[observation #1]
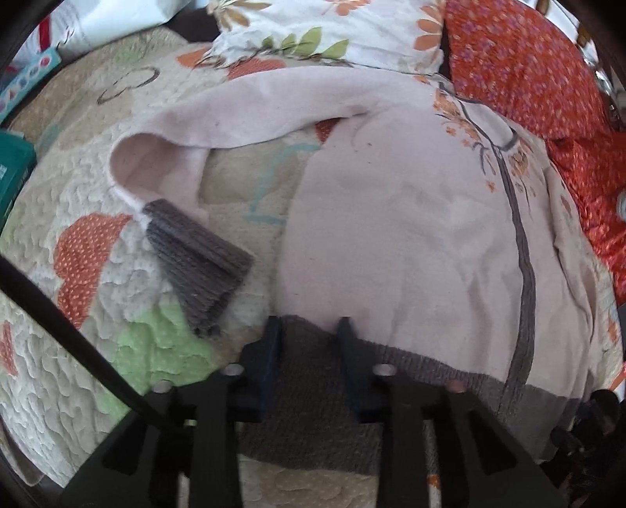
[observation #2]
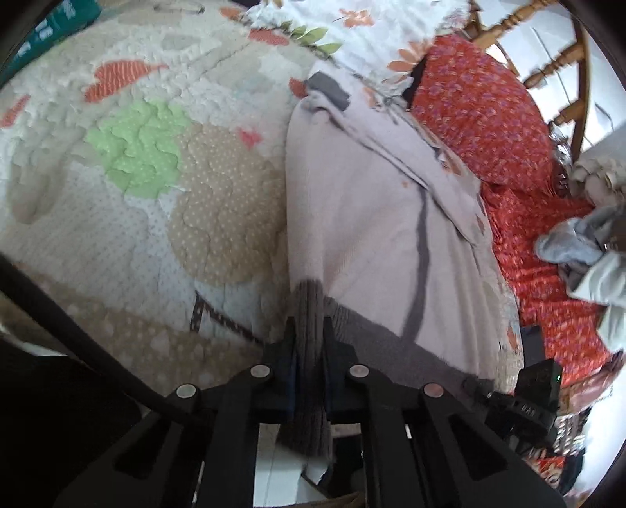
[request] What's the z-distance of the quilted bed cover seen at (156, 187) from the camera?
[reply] 0.127 m
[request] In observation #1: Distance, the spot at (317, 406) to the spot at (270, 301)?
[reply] 0.062 m
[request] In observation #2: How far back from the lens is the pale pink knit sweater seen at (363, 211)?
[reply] 0.223 m
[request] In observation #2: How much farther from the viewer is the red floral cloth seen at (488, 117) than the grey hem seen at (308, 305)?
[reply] 0.354 m
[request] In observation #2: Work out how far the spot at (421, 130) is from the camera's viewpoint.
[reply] 0.485 m
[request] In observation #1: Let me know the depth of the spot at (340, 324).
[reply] 0.115 m
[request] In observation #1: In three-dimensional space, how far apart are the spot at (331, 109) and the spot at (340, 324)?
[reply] 0.207 m
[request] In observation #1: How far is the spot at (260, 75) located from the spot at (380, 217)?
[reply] 0.199 m
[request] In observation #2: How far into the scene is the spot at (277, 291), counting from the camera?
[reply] 0.157 m
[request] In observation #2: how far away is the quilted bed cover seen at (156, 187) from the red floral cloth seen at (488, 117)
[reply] 0.825 m
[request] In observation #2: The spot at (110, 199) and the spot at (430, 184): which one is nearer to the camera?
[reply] the spot at (110, 199)
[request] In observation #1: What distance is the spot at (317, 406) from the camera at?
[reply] 0.104 m
